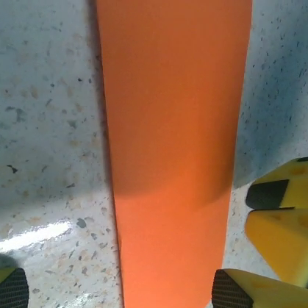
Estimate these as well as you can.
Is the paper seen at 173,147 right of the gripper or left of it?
right
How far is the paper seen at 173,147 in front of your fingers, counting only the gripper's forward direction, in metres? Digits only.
0.052
